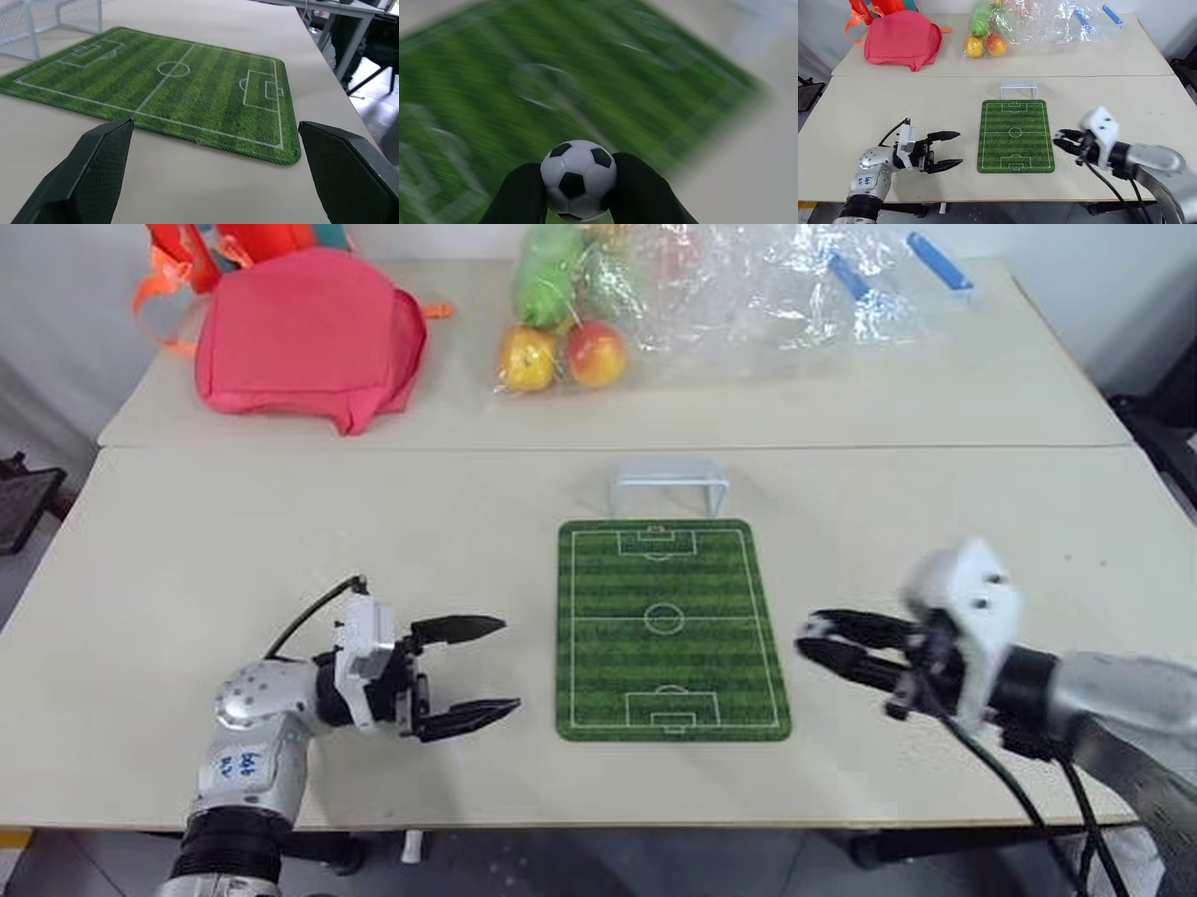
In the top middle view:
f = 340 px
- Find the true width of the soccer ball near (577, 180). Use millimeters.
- 19 mm
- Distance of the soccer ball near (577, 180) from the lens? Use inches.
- 3.4 in
